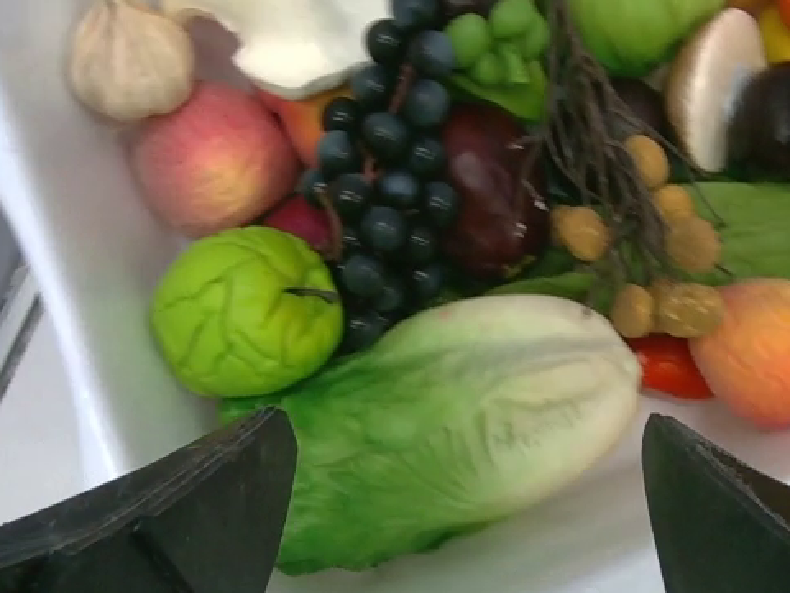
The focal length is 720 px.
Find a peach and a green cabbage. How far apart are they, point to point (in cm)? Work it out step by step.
Peach: pixel (776, 358), depth ≈ 28.2 cm
Green cabbage: pixel (460, 419), depth ≈ 26.8 cm
Offset across the image ≈ 12.7 cm
Depth offset = 28.2 - 26.8 = 1.4 cm
Distance = sqrt(offset across the image^2 + depth offset^2) = sqrt(12.7^2 + 1.4^2) = 12.8 cm
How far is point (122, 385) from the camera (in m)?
0.229
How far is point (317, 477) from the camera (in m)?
0.263
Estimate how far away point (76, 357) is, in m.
0.215
